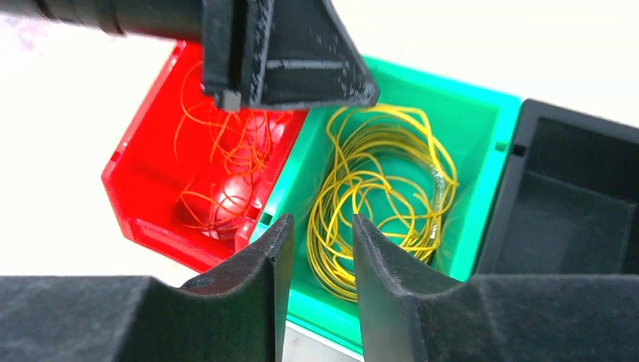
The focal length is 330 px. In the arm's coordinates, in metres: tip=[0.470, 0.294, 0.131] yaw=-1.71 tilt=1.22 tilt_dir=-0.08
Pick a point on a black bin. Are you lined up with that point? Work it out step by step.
Black bin: pixel (562, 230)
Where the gripper would land, going straight down: (347, 250)
Offset right in the picture: about 0.160 m
Offset up in the picture: about 0.010 m
Picture right, in the arm's axes = (cos(yaw), sin(yaw)) = (cos(-1.71), sin(-1.71)) = (-0.139, -0.990)
Picture up, in the arm's axes = (-sin(yaw), cos(yaw)) = (0.990, -0.139)
Move = offset right * picture right + offset up * picture up = 0.160 * (-0.139, -0.990) + 0.010 * (0.990, -0.139) = (-0.012, -0.160) m
Target = tip + move = (0.470, 0.294) + (-0.012, -0.160) = (0.458, 0.134) m
Distance to move = sqrt((-0.012)^2 + (-0.160)^2) = 0.160 m
Lined up (within 0.02 m)? 0.160 >= 0.02, so no
